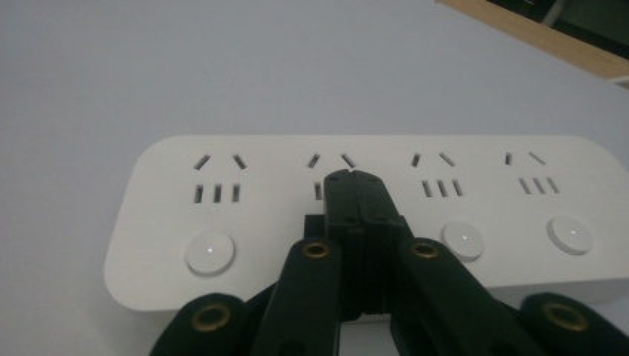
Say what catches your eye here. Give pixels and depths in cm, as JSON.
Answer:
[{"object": "white plastic four-socket power strip", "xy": [245, 223], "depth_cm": 10.8}]

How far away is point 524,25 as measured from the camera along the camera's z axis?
32.0cm

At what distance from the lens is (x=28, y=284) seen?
118 mm

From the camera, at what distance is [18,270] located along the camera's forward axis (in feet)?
0.396

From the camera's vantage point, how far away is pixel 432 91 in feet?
0.699

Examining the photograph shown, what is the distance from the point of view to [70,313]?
0.373ft

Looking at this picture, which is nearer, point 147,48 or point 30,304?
point 30,304

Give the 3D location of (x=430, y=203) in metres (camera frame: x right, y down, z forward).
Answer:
(0.043, 0.010, 0.119)

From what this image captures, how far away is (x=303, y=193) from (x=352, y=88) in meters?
0.112

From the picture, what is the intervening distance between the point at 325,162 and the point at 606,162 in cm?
12.5

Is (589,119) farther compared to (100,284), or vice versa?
(589,119)

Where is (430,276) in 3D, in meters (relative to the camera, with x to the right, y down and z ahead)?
(0.023, 0.019, 0.062)

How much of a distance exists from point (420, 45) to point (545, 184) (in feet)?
0.512

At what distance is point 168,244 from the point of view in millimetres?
101

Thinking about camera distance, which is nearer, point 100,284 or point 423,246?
point 423,246

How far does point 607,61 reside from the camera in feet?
0.959

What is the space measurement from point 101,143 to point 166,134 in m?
0.031

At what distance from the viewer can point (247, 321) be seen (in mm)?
58
